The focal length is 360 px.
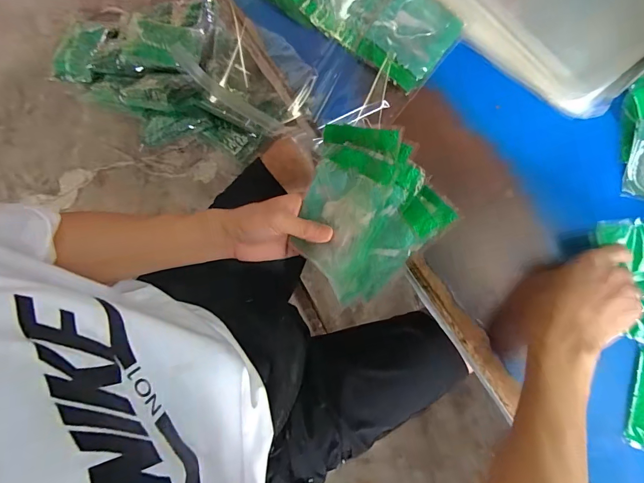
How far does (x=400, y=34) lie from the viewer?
472mm

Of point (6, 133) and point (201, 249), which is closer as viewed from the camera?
point (201, 249)

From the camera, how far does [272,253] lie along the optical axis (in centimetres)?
43.9

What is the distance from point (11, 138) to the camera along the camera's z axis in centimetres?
139.7

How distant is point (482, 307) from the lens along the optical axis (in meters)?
0.411

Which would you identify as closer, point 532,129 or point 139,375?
point 139,375

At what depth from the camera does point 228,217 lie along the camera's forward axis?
0.412m

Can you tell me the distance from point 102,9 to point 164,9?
0.292 meters

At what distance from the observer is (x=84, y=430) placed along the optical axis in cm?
24.6

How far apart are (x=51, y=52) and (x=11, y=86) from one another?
0.196m

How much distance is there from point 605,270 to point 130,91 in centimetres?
140.4

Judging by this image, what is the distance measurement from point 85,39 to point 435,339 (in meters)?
1.656

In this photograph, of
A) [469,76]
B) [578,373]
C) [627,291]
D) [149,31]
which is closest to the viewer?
[578,373]

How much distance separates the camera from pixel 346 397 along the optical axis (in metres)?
0.482

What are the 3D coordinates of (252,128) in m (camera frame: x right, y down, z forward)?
(-0.230, -0.392, 1.233)

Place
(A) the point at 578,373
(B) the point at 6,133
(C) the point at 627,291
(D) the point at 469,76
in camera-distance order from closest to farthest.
(A) the point at 578,373, (C) the point at 627,291, (D) the point at 469,76, (B) the point at 6,133

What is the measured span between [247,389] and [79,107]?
4.454 feet

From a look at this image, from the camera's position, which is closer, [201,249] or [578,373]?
[578,373]

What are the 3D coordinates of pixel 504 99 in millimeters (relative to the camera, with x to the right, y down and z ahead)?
(262, -204, 472)

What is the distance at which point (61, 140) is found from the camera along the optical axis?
135.5cm

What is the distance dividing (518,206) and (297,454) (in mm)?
428

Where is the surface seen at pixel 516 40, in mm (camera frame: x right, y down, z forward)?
(286, -296, 475)

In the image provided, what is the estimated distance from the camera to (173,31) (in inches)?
49.12
